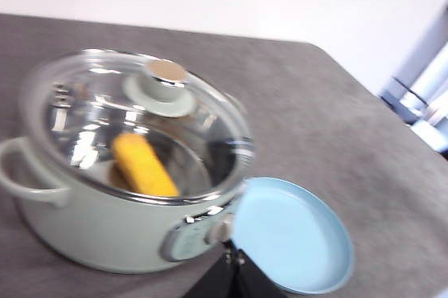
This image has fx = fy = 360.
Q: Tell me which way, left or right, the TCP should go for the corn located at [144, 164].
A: Left
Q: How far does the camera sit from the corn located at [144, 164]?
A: 41.6 cm
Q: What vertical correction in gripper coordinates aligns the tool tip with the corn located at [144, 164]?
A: Down: 4.9 cm
